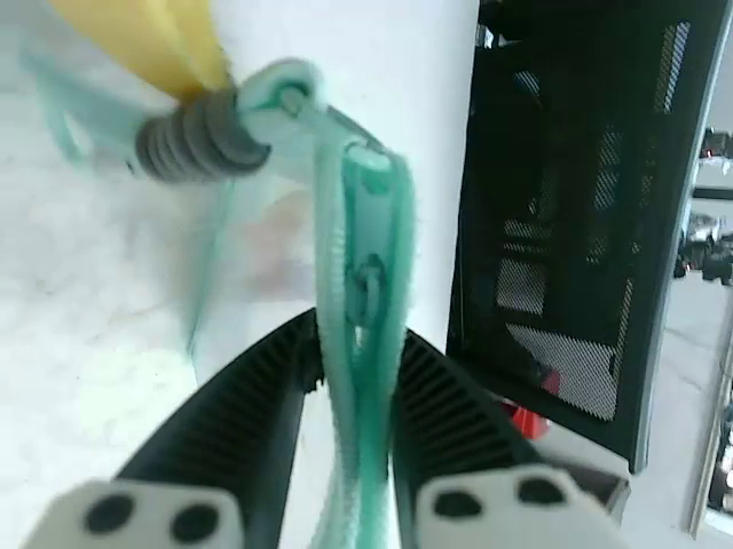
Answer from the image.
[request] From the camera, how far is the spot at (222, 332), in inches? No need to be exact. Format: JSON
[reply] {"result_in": 11}
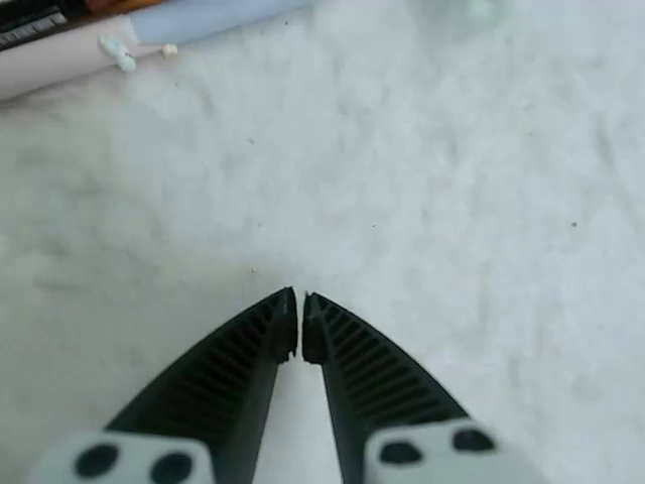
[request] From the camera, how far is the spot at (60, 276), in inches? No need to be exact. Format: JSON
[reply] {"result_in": 5}
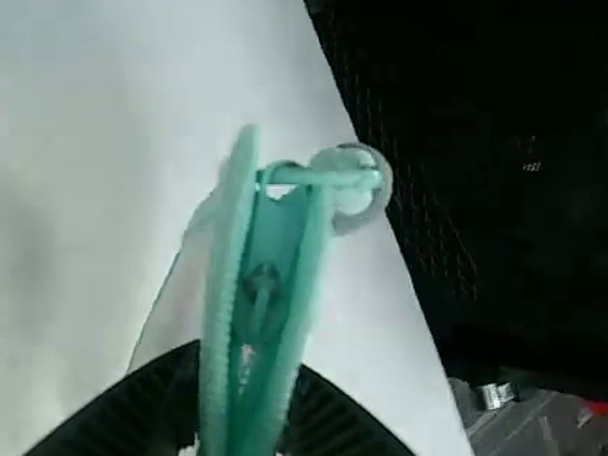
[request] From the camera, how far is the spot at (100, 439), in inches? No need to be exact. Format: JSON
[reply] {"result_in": 4}
